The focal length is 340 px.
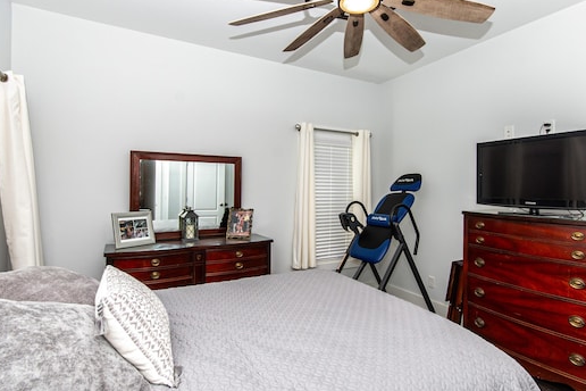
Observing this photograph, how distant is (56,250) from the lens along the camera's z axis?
2.84 m

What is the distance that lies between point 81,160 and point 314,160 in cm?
220

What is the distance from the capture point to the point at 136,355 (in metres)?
1.10

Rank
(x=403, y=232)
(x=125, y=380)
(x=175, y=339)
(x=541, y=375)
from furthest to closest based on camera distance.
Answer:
(x=403, y=232) → (x=541, y=375) → (x=175, y=339) → (x=125, y=380)

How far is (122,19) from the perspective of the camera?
2.83m

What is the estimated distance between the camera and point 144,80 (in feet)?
10.1

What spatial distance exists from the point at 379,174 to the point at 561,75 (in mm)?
2158

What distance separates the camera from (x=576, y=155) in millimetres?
2101

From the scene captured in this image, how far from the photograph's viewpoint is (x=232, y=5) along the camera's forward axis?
2526mm

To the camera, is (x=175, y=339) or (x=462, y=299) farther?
(x=462, y=299)

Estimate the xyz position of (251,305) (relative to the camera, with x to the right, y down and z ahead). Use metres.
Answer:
(-0.21, 0.57, 1.81)

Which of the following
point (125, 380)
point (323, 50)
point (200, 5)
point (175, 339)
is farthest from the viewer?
point (323, 50)

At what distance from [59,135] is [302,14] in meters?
2.19

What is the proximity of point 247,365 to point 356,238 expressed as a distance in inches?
97.6

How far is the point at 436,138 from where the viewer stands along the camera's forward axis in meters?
3.58

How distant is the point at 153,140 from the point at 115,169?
1.34ft

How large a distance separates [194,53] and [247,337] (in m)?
2.79

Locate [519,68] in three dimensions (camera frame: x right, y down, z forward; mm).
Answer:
(1970, -1100, 2765)

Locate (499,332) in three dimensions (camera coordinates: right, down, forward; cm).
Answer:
(151, 99, 241)

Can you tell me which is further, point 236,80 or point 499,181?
point 236,80

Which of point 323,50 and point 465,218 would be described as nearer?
point 465,218

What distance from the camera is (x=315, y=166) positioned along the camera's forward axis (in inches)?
153

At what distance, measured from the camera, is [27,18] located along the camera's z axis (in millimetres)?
2693
